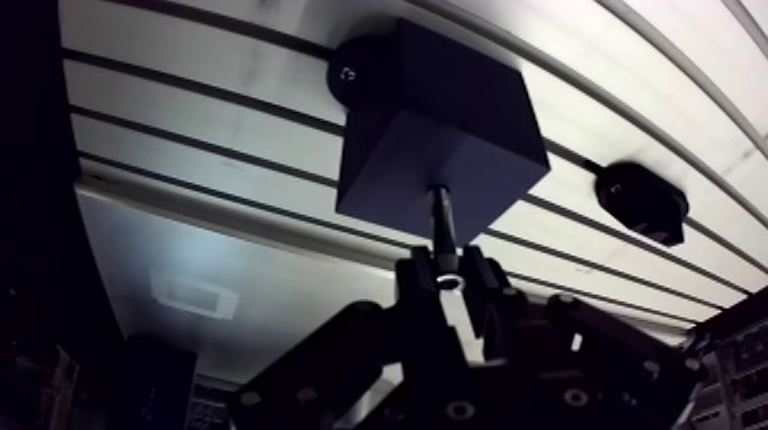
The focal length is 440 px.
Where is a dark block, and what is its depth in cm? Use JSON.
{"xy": [446, 133], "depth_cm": 16.7}
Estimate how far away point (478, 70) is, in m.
0.199
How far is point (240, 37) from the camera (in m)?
0.210
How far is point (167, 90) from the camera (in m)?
0.241
